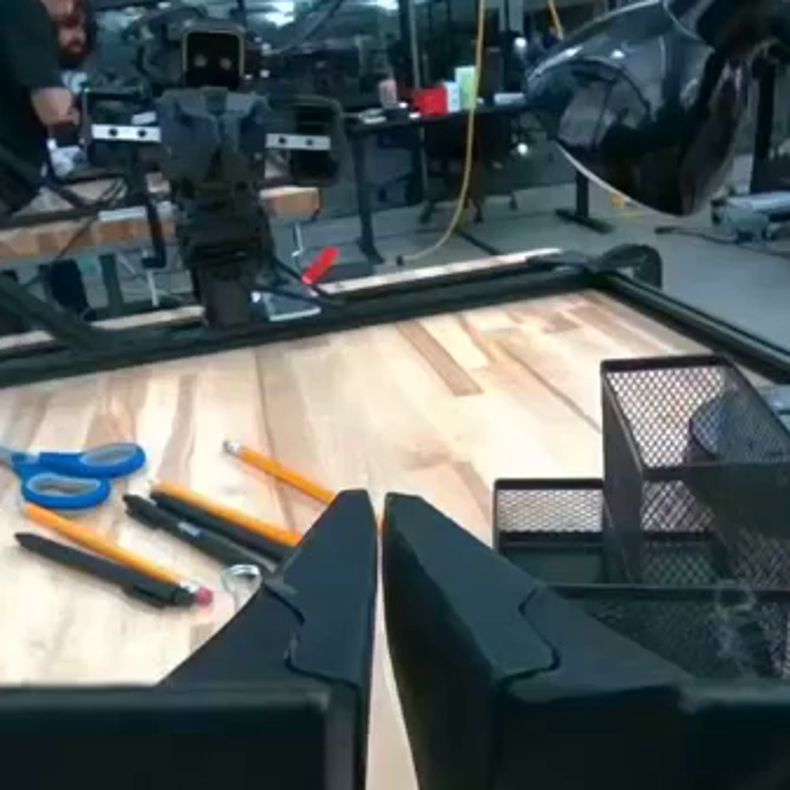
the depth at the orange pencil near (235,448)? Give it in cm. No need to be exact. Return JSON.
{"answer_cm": 53}
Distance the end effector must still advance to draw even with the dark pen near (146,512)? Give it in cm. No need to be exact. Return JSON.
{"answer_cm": 32}
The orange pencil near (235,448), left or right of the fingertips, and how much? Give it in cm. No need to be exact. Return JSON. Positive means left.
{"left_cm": 7}
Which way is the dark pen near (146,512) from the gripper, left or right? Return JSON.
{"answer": "left"}
